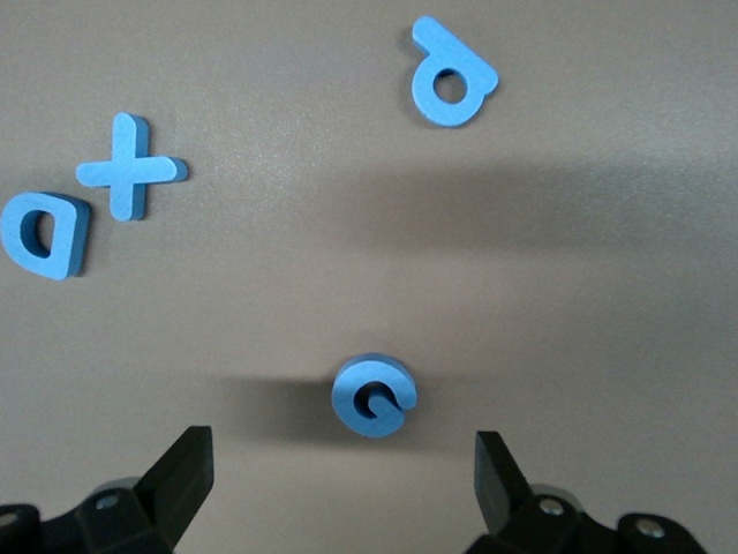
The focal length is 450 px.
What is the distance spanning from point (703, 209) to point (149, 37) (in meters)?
0.207

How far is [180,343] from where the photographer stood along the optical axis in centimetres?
18.0

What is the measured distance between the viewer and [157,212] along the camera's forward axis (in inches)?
6.68

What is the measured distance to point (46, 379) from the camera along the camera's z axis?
7.37 inches

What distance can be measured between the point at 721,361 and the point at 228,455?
20.1 centimetres

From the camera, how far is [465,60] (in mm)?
145

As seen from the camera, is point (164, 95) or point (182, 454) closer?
point (182, 454)

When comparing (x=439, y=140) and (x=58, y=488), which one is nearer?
(x=439, y=140)

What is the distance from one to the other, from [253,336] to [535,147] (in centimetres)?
12.8

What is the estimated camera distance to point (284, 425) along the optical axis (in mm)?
186

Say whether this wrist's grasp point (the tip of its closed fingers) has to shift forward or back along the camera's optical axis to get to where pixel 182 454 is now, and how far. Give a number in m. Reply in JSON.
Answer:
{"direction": "back", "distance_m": 0.036}

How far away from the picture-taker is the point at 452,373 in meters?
0.177

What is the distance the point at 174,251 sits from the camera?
17.2cm

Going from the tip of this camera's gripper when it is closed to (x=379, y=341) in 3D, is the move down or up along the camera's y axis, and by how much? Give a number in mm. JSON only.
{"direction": "up", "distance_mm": 39}

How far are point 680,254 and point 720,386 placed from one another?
5.6cm

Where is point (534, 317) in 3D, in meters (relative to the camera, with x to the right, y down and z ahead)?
(0.062, 0.014, 0.170)

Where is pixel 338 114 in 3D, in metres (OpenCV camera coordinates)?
(-0.012, -0.059, 0.159)

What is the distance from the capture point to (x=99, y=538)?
3.52 inches

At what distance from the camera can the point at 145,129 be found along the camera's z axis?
6.34 inches

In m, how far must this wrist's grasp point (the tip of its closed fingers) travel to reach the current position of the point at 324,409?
0.023

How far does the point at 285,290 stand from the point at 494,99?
10.3 cm

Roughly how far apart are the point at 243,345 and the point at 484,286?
97 mm

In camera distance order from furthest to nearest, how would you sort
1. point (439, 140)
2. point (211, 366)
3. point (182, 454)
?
point (211, 366) → point (439, 140) → point (182, 454)

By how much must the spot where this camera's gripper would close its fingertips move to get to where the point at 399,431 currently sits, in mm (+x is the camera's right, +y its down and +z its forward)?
(21, -1, 19)

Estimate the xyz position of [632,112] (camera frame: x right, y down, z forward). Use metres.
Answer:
(0.090, -0.059, 0.153)

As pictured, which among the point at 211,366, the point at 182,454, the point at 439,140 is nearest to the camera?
the point at 182,454
